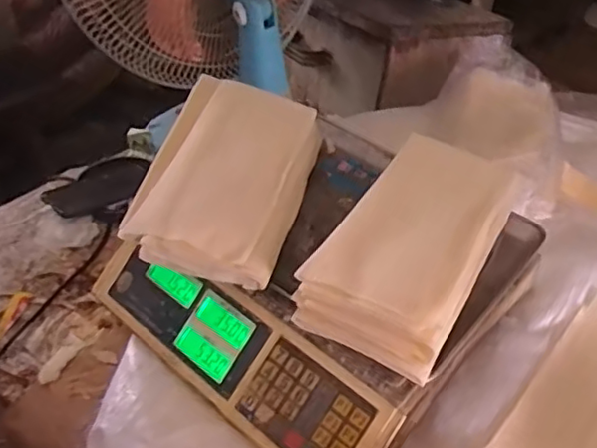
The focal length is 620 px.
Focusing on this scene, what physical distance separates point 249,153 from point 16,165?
48.13 inches

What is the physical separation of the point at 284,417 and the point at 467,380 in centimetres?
18.2

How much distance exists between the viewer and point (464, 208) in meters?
0.550

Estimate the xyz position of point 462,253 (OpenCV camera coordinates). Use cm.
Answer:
(13.3, 2.4, 50.5)

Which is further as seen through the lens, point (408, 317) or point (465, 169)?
point (465, 169)

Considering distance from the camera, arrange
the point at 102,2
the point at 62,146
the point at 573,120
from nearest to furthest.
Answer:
the point at 102,2 → the point at 573,120 → the point at 62,146

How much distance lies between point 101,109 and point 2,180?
355 millimetres

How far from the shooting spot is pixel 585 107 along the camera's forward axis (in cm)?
92.6

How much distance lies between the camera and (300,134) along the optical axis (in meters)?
0.641

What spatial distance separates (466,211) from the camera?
548 mm

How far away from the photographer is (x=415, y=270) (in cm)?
48.5

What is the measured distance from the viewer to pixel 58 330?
737mm

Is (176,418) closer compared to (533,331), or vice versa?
(176,418)

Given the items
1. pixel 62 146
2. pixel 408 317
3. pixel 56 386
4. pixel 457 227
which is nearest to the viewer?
pixel 408 317

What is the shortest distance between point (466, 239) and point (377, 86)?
494mm

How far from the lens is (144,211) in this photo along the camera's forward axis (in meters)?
0.550

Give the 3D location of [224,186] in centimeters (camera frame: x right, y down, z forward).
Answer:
(-6.6, -3.4, 55.9)

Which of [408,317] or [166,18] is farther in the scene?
[166,18]

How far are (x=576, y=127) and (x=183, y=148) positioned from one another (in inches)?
22.63

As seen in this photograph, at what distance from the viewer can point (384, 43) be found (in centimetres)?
92.6

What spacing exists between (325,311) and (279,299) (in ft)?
0.293

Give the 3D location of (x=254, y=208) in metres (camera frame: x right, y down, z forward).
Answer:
(-0.039, -0.014, 0.548)

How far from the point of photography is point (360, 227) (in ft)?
1.719
